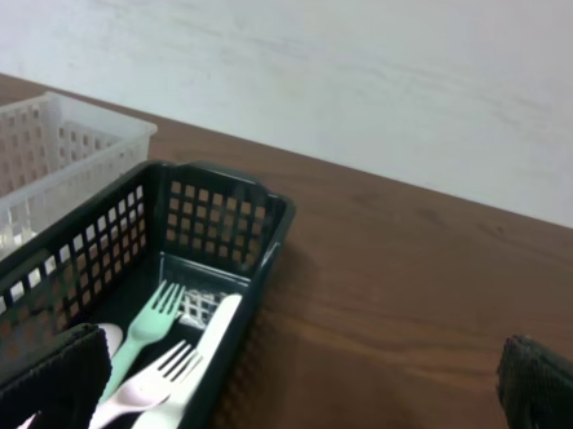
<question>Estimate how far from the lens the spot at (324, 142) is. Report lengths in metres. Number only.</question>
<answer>0.611</answer>
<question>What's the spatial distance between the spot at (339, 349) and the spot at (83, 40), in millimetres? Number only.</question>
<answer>580</answer>
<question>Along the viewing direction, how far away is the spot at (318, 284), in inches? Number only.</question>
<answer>15.0</answer>
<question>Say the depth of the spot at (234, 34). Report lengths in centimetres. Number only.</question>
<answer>56.5</answer>
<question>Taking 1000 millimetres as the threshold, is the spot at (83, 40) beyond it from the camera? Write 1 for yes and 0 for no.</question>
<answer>0</answer>
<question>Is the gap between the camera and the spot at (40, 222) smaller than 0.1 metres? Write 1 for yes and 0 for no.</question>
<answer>0</answer>
